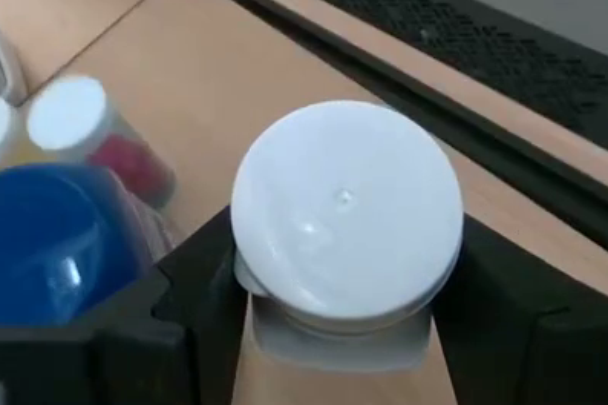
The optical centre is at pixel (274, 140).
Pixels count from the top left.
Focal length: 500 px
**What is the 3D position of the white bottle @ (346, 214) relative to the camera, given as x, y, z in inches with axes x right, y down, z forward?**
[0.4, 0.5, 3.3]

